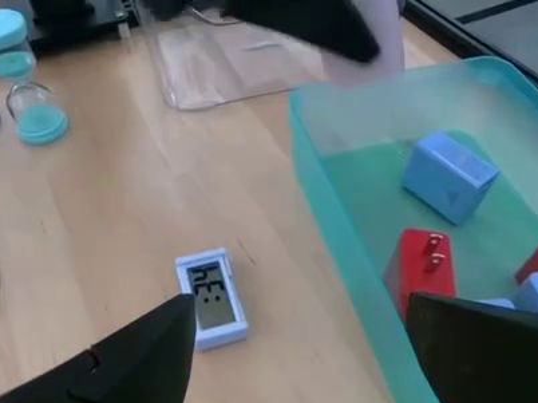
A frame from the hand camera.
Query: If a person has spotted the blue block at (450, 176), is looking rightward in the picture the right advice for finding the small white timer at (204, 268)?
Result: no
Query: Cropping in from just one edge, from which edge, top or bottom, would the blue block at (450, 176) survive longer than the small white timer at (204, 268)?
Result: bottom
Query: Would the left-right distance between the small white timer at (204, 268) and the blue block at (450, 176) start shrinking if the small white timer at (204, 268) rolled toward the right of the picture?
Result: yes
